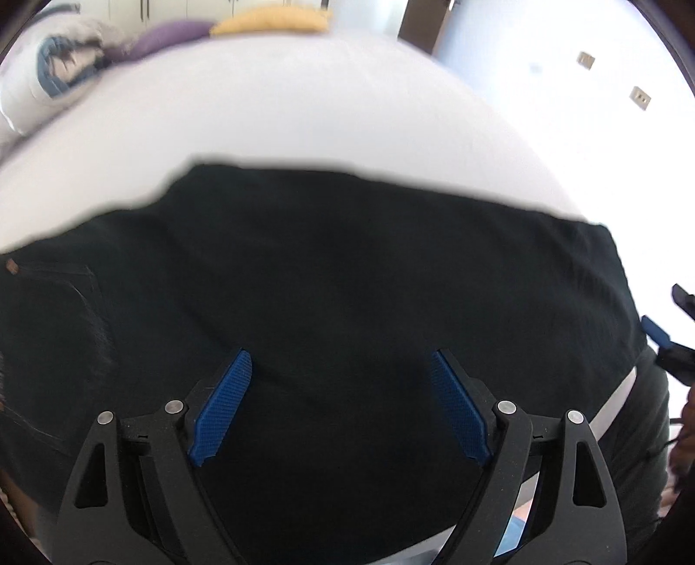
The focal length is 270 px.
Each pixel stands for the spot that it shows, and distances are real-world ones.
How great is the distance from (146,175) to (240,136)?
122mm

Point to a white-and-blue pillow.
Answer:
(47, 82)

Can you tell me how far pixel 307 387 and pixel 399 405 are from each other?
0.055m

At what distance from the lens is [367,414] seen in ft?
0.455

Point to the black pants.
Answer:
[329, 277]

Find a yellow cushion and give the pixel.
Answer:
(269,19)

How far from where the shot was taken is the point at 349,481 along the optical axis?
0.119 meters

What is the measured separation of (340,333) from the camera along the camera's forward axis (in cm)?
16.3

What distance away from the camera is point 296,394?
0.142 metres

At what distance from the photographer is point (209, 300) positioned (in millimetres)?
165

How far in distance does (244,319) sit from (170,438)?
106 millimetres

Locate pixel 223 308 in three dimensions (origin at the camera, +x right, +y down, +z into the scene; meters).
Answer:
(-0.079, 0.017, 0.164)

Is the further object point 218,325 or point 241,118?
point 241,118

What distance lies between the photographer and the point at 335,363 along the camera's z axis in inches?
6.05

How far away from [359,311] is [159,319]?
0.462 feet

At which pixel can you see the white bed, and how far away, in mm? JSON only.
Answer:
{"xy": [282, 113], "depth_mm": 311}

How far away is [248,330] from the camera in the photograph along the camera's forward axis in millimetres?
159

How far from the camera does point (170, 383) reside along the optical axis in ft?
0.433

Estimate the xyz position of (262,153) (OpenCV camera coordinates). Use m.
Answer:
(-0.088, -0.141, 0.261)

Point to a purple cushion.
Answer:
(170, 37)

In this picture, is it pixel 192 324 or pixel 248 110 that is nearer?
pixel 192 324
